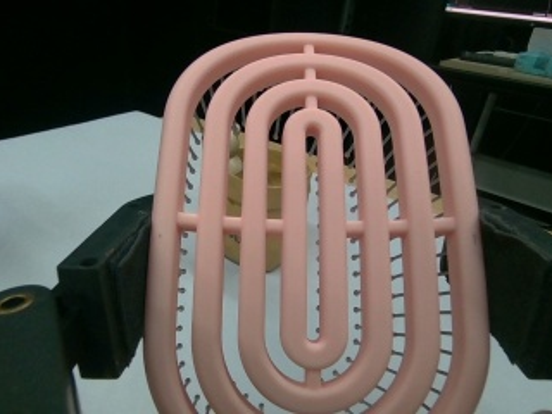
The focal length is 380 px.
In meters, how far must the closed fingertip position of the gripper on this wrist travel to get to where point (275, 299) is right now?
0.170

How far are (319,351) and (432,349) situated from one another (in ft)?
0.069

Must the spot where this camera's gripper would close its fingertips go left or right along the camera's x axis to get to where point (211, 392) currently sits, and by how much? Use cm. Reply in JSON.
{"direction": "left", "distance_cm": 2.2}

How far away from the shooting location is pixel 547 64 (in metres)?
1.040

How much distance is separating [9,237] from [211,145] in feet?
1.005

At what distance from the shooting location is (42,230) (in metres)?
0.318

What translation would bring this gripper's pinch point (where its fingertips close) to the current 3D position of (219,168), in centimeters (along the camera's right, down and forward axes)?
(-2.1, -1.5, -3.3)

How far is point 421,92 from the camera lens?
8.7cm

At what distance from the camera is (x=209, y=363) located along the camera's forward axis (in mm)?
70

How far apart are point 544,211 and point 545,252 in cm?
176.2

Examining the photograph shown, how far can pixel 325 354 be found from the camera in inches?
2.86

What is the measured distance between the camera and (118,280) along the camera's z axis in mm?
61

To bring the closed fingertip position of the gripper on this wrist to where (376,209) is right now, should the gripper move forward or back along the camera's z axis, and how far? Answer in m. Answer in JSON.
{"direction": "back", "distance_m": 0.034}

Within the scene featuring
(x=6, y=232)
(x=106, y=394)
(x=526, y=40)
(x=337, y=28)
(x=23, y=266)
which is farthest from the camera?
(x=337, y=28)

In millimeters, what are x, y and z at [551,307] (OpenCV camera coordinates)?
(45, 16, 60)

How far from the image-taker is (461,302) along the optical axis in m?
0.071

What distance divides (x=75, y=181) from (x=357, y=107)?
0.386 meters

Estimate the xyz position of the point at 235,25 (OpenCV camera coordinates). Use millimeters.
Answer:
(-156, -704, 1445)

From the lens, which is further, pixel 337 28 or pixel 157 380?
pixel 337 28

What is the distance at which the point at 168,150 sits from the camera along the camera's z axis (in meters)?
0.079

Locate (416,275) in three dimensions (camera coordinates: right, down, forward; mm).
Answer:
(27, 13, 73)

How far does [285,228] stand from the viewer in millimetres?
78

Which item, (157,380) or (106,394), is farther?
(106,394)

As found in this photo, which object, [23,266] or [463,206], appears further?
[23,266]

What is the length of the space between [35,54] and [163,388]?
133.0 centimetres

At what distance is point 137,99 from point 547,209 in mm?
1657

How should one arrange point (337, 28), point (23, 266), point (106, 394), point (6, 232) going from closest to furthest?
1. point (106, 394)
2. point (23, 266)
3. point (6, 232)
4. point (337, 28)
